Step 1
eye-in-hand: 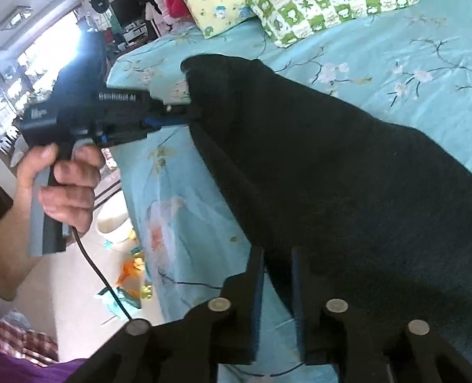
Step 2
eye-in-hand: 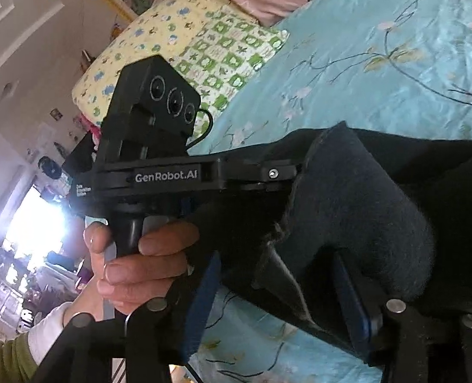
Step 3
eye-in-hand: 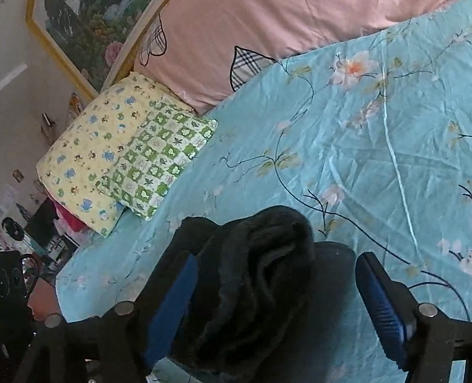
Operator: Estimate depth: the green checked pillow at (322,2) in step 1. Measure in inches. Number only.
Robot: 16.1
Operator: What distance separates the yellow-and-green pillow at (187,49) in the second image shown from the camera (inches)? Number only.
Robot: 24.5
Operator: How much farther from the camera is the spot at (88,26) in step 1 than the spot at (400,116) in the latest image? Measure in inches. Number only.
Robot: 78.9
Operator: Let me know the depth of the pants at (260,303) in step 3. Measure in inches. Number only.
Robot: 5.9
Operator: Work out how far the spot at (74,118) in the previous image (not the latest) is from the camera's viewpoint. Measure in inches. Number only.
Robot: 102.5
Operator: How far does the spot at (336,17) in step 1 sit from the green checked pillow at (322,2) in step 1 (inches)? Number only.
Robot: 1.8
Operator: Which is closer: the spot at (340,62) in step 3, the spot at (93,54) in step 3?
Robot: spot at (340,62) in step 3
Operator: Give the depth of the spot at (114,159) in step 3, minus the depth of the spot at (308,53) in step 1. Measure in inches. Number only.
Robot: 15.4
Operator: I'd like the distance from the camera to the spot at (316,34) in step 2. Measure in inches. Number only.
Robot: 18.2
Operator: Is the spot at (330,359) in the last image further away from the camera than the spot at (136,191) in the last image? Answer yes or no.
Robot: no
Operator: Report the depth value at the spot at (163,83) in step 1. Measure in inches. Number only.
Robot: 19.5
